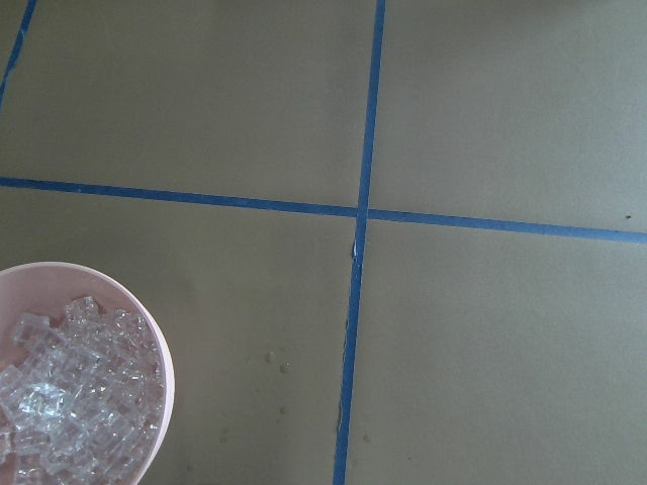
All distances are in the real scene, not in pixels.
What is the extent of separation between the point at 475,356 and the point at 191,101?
1.273ft

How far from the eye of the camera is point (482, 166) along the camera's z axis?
478 mm

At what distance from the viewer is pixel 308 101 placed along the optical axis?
0.501 m

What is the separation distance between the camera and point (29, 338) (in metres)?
0.404

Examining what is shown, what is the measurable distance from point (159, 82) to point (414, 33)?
287 mm

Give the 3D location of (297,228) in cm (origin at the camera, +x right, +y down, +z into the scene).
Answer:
(-2.7, -1.2, 46.5)

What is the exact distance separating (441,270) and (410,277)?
3.0cm

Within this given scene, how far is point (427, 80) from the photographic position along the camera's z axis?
0.505 metres

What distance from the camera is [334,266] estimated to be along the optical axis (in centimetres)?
45.4

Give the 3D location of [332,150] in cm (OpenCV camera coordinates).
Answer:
(0.8, -9.5, 48.6)

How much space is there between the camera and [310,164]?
1.582 ft

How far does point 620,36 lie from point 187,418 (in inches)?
23.67

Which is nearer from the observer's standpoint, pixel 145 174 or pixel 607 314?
pixel 607 314

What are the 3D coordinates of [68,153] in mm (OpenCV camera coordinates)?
(-269, -92, 490)

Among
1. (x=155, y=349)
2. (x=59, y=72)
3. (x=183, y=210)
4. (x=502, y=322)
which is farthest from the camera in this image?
(x=59, y=72)

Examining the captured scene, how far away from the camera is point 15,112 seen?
1.651ft

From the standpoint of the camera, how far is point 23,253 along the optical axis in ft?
1.520

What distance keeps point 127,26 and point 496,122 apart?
1.386ft

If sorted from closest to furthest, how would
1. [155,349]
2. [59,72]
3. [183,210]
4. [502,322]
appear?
1. [155,349]
2. [502,322]
3. [183,210]
4. [59,72]

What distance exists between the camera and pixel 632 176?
1.552 feet

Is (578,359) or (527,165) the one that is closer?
(578,359)

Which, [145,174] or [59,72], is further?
[59,72]

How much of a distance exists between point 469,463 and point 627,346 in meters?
0.183
